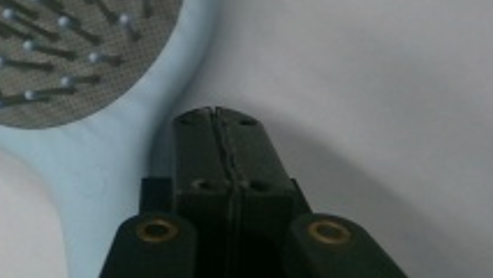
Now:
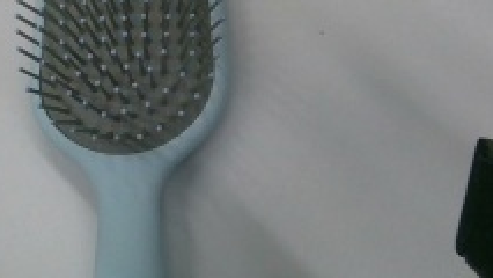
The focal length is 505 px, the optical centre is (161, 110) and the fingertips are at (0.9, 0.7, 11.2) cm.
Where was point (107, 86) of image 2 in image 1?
[21, 24]
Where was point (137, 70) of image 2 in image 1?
out of view
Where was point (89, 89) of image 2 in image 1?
out of view
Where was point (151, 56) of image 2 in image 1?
out of view
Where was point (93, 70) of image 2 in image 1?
out of view
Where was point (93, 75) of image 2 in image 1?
out of view
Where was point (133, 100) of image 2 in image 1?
[64, 35]
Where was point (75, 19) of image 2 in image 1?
out of view
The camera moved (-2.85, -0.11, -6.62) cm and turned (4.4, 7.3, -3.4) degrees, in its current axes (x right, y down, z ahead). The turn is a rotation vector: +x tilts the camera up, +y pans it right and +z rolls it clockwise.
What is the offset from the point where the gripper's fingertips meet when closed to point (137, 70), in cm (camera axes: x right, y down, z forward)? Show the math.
Same point in image 1: out of view, so can't triangulate
Depth ≈ 17.5 cm
Right of the camera = (x - centre x) × depth / focal length = (137 - 161) × 17.5 / 505 = -0.8 cm
Down from the camera = (y - centre y) × depth / focal length = (70 - 110) × 17.5 / 505 = -1.4 cm
From the fingertips = (right, down, depth) - fingertips = (-0.8, -1.4, 17.5) - (0.9, 0.7, 11.2) = (-1.7, -2.1, 6.3) cm
Between the fingers? no
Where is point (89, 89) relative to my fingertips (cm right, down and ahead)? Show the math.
Same point in image 1: out of view, so can't triangulate
Depth ≈ 17.4 cm
Right of the camera = (x - centre x) × depth / focal length = (89 - 161) × 17.4 / 505 = -2.5 cm
Down from the camera = (y - centre y) × depth / focal length = (89 - 110) × 17.4 / 505 = -0.7 cm
From the fingertips = (right, down, depth) - fingertips = (-2.5, -0.7, 17.4) - (0.9, 0.7, 11.2) = (-3.4, -1.4, 6.2) cm
Between the fingers? no
